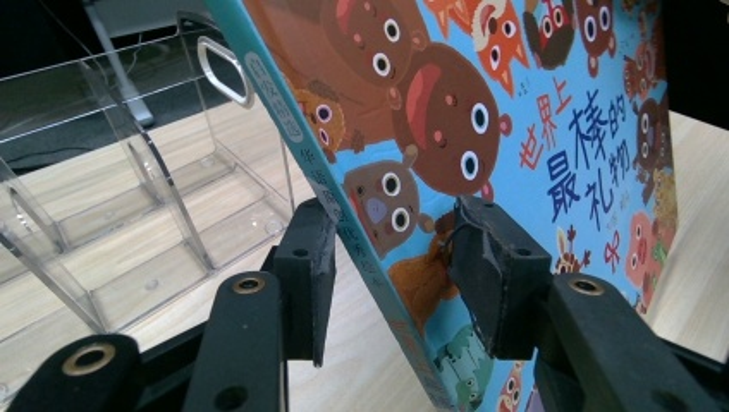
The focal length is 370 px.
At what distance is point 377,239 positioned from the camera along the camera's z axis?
0.279ft

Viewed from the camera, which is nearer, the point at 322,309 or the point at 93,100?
the point at 322,309

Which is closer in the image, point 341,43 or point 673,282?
point 341,43

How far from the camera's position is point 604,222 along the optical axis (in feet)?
0.664

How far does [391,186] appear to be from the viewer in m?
0.088

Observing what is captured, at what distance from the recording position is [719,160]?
39.5cm

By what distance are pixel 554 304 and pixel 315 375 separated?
20.3 cm

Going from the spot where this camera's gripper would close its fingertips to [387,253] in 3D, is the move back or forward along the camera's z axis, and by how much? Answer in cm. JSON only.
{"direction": "back", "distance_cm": 2.7}

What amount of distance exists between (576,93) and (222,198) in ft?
0.965

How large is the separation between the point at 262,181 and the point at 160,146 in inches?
5.38

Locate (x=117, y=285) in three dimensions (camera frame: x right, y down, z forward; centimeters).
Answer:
(-18.7, 6.0, 28.0)

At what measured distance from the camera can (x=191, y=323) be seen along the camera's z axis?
0.259m

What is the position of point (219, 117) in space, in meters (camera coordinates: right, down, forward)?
(-0.146, -0.089, 0.374)

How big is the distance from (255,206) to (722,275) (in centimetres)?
38.6

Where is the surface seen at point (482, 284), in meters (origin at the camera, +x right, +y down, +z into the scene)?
(0.025, 0.017, 0.079)

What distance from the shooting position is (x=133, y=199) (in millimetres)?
343

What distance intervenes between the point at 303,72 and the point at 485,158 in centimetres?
6.8

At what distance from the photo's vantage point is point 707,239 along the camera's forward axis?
31.6 centimetres

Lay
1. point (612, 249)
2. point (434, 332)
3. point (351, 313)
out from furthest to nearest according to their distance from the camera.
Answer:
point (351, 313), point (612, 249), point (434, 332)

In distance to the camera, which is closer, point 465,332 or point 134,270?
point 465,332

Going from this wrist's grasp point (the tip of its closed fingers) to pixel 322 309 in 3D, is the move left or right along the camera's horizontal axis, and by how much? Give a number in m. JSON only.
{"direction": "left", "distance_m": 0.018}

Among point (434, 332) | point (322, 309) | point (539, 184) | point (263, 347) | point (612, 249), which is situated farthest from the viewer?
point (612, 249)

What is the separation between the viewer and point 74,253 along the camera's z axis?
30.3 cm

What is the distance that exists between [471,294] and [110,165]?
0.420 m

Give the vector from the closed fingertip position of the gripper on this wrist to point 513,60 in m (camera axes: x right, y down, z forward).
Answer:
(0.043, -0.059, 0.018)

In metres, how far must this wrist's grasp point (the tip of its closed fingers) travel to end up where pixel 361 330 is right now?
0.163

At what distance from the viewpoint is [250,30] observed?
7.1cm
